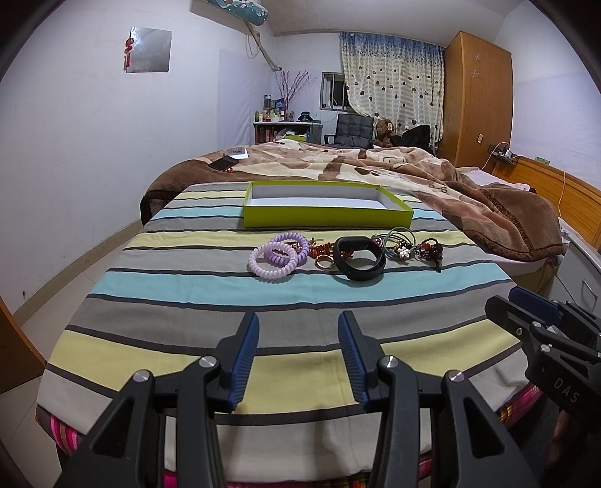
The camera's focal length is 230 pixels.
How far is the empty lime-green box from where the picture was taken? Report lengths in centimeters. Reply in plain English. The empty lime-green box appears at a camera distance of 34.0 centimeters.
Locate a brown blanket and estimate the distance from the camera (centimeters). (470, 195), 88.1 centimeters
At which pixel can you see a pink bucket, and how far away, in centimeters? I can't tell, because I don't see any pink bucket.
